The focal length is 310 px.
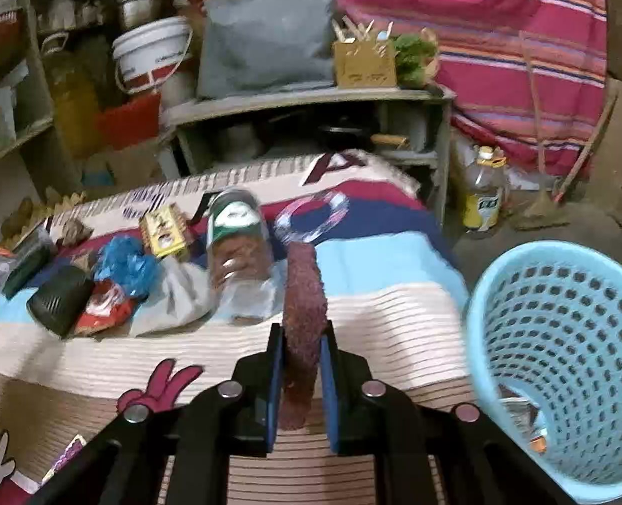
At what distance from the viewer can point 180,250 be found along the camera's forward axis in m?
0.310

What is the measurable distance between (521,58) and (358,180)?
114.6cm

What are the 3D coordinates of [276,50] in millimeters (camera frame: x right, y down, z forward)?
(-86, -537, 689)

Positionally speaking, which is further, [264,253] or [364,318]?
[264,253]

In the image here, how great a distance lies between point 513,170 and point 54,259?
1538 mm

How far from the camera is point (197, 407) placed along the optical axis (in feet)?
0.221

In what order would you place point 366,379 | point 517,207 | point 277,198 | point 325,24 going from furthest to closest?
1. point 517,207
2. point 325,24
3. point 277,198
4. point 366,379

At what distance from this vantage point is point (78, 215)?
46.1cm

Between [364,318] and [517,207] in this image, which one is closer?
[364,318]

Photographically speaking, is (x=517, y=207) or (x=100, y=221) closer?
(x=100, y=221)

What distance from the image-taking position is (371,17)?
82.6 cm

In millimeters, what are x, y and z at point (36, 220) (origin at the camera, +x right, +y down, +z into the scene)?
(-849, -99, 668)

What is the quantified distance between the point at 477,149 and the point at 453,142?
0.101 metres

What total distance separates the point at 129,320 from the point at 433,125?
0.793 metres

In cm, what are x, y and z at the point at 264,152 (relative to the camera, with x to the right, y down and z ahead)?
(-14.5, -31.5, 93.1)

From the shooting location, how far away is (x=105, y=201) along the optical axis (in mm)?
471

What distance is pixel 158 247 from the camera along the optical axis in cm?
31.2

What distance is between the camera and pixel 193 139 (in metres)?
0.822

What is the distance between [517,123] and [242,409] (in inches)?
54.69

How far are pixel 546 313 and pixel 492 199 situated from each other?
79.7 centimetres

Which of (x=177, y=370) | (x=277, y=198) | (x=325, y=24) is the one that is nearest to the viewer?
(x=177, y=370)

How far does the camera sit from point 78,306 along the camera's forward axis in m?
0.248

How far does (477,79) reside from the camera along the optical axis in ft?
3.045
